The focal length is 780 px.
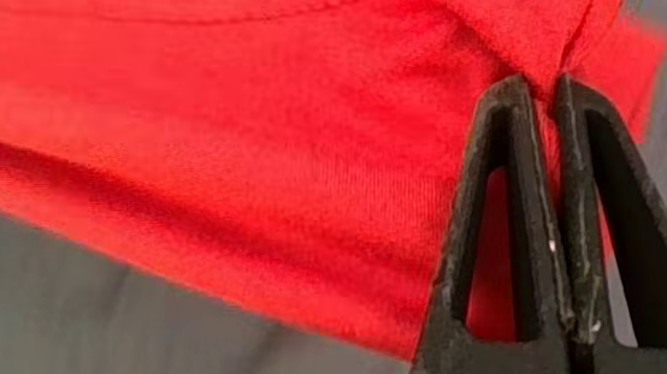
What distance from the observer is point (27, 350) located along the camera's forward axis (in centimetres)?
29.1

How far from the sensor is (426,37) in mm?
149

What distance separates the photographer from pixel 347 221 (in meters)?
0.151

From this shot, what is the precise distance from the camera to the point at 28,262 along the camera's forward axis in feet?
0.949

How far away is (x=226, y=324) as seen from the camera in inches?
10.30
